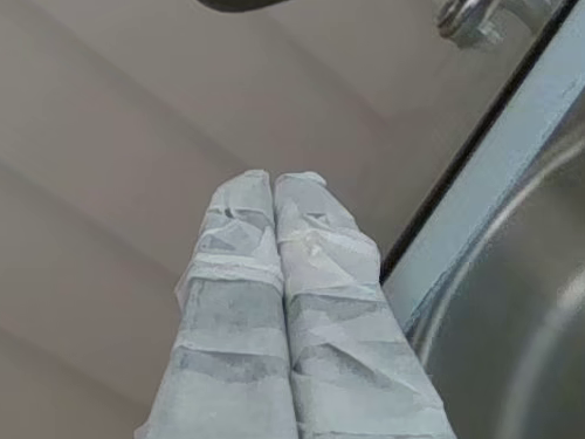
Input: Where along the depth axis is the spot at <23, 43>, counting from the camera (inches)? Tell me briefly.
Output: Depth: 15.5 inches.
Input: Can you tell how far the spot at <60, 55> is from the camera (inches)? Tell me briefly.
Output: Approximately 15.9 inches.
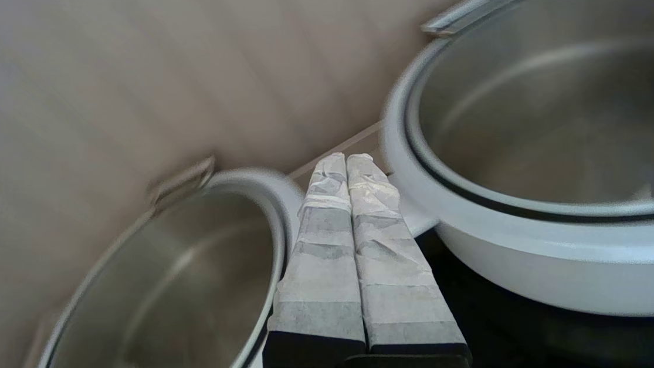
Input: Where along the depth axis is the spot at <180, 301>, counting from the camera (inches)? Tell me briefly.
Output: Depth: 19.1 inches.
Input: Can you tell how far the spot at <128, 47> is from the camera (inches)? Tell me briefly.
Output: Approximately 16.6 inches.
